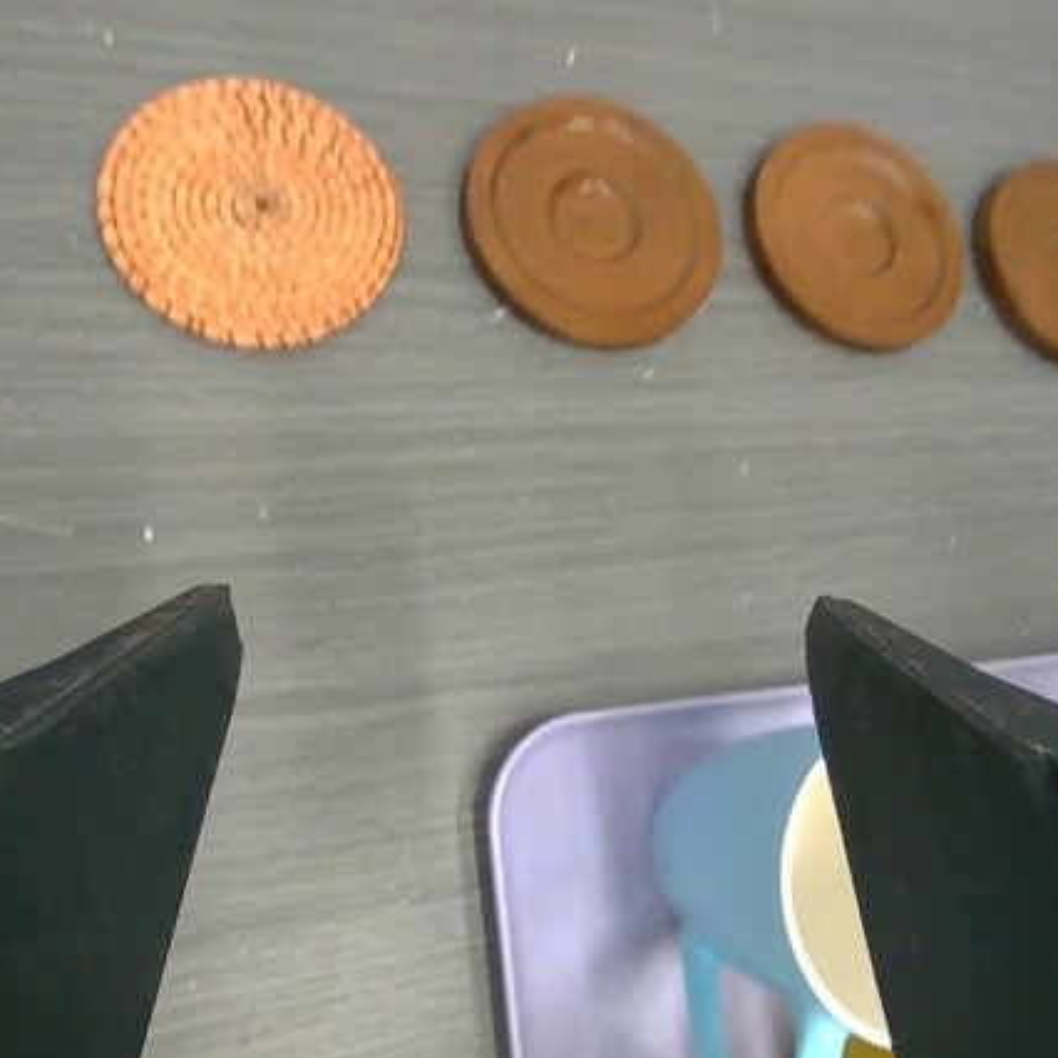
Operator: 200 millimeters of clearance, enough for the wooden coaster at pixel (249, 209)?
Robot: yes
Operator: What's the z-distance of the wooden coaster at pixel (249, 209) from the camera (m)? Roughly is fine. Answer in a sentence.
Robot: From the lens, the wooden coaster at pixel (249, 209) is about 0.35 meters away.
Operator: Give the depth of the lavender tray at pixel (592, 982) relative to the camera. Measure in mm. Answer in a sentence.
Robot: The depth of the lavender tray at pixel (592, 982) is 318 millimeters.
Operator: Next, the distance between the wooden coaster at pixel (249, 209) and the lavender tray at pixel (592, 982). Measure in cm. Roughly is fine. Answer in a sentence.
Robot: The distance separating the wooden coaster at pixel (249, 209) and the lavender tray at pixel (592, 982) is roughly 29 centimeters.
